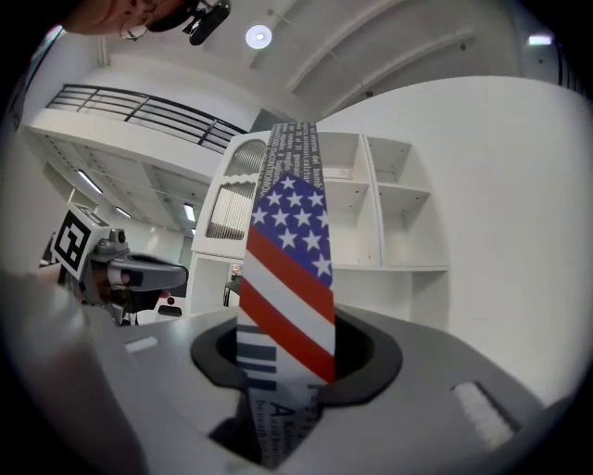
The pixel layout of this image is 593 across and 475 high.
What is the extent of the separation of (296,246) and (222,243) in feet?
1.601

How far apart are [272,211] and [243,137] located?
80.5cm

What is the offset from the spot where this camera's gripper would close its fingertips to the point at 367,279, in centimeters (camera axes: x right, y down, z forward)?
(38.7, 19.0, 59.7)

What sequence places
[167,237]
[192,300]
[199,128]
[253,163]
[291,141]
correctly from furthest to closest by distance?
[167,237] > [199,128] > [253,163] > [192,300] > [291,141]

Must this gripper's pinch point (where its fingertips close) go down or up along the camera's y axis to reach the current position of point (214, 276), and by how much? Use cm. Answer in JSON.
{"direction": "down", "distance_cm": 14.1}

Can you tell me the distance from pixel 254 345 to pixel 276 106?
159.97 inches

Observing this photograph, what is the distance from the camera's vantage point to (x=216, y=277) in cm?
61.0

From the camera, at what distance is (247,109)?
2.367 m

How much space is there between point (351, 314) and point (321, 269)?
3.6 cm

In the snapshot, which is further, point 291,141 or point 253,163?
point 253,163

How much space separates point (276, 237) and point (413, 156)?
852mm

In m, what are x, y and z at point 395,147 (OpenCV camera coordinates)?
(0.503, -0.457, 0.568)

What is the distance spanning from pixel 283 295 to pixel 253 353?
0.031m

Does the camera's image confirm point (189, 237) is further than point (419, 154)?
Yes

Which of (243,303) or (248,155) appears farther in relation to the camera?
(248,155)

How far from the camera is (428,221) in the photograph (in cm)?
47.0

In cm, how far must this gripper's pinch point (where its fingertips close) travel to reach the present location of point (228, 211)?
51.6

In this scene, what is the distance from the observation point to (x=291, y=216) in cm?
8.2

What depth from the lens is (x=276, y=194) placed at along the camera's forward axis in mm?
89

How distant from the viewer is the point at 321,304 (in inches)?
2.39

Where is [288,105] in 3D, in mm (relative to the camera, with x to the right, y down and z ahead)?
(-232, -3220, 2725)

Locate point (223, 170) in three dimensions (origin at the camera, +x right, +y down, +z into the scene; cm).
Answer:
(-35.0, -30.8, 58.2)

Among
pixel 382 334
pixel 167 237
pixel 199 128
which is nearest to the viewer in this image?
pixel 382 334

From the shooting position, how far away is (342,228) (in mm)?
699

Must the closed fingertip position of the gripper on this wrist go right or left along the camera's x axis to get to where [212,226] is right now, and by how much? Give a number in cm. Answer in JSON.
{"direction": "left", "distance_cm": 33.4}

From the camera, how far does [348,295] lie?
71.4 cm

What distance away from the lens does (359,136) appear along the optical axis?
22.94 inches
